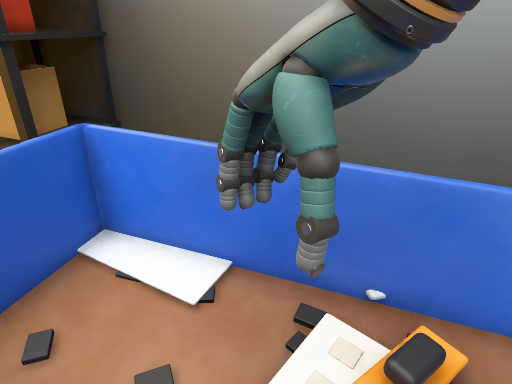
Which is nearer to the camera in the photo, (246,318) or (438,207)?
(438,207)

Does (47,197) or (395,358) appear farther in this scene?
(47,197)

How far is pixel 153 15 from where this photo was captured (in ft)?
3.85

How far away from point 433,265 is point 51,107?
1336 millimetres

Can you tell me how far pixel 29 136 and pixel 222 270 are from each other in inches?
37.60

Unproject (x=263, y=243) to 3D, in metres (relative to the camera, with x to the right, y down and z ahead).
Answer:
(0.010, 0.067, 0.428)

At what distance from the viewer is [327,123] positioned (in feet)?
0.53

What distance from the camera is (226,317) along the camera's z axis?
0.38m

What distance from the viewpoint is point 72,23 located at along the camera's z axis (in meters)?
1.29

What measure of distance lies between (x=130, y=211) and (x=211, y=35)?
34.29 inches

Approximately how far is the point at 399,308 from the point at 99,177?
43.6 centimetres

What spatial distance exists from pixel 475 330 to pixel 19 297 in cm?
53.8

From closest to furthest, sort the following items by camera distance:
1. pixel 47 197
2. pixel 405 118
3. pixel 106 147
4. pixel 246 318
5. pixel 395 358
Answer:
pixel 395 358 → pixel 246 318 → pixel 47 197 → pixel 106 147 → pixel 405 118

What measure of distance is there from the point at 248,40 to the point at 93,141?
0.82 metres

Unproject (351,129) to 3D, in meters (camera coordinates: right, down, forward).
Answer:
(0.326, -0.213, 1.128)

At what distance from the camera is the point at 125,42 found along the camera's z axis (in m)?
1.25

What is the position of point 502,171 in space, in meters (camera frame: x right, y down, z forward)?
(0.774, -0.064, 1.036)

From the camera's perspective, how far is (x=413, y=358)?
285 mm

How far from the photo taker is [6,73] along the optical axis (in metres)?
0.96

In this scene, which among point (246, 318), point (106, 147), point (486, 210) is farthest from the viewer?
point (106, 147)

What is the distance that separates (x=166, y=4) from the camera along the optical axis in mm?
1143

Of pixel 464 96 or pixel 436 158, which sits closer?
pixel 464 96

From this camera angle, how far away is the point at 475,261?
348mm
